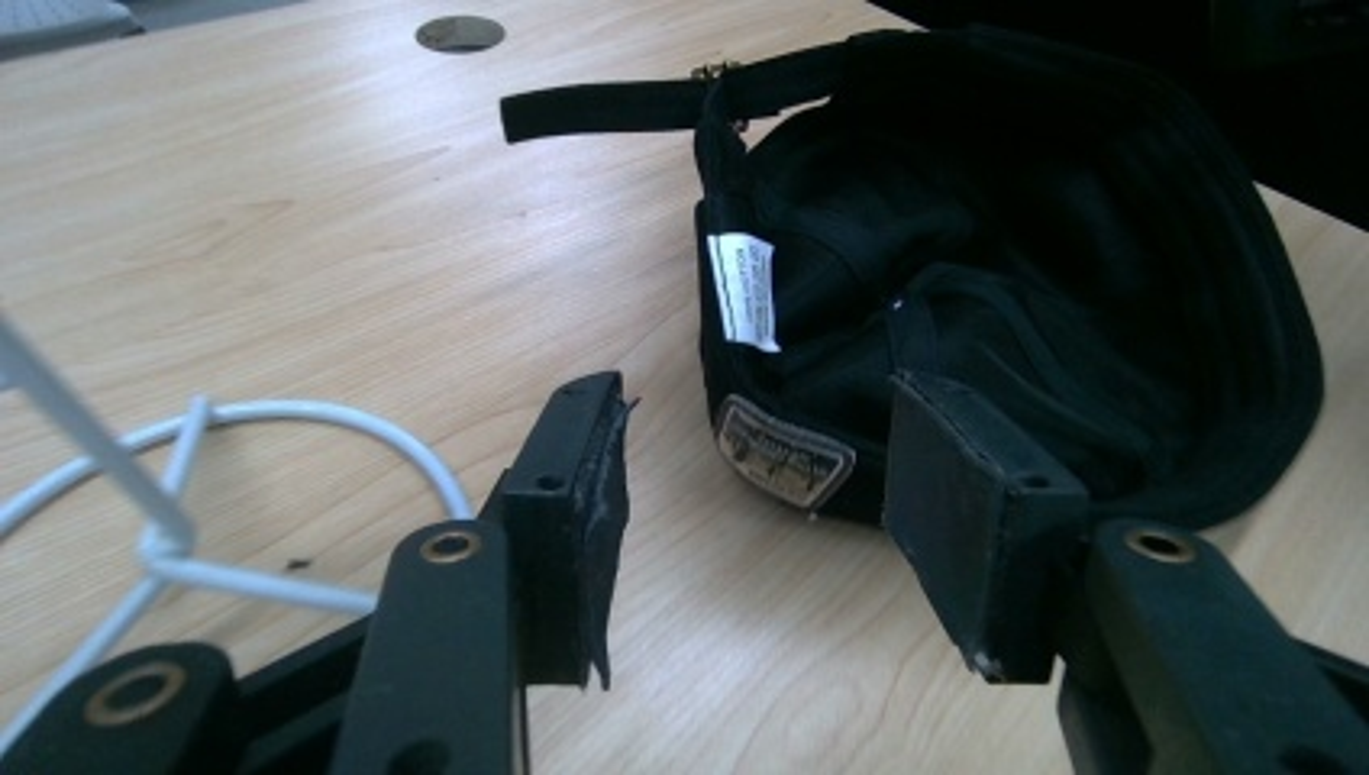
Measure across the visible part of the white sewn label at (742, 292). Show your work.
True span ≈ 1.3 cm
Edge pixels: (717, 294), (769, 290)
Apparent span = sqrt((769 - 717)^2 + (294 - 290)^2) = 52 px
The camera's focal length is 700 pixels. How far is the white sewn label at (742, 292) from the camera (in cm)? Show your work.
Distance = focal length * true span / apparent span = 700 * 1.3 / 52 = 17.5 cm
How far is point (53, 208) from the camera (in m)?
0.275
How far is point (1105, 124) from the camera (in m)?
0.240
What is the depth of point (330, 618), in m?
0.179
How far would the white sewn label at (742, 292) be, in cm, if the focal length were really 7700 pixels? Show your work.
Distance = focal length * true span / apparent span = 7700 * 1.3 / 52 = 192.5 cm
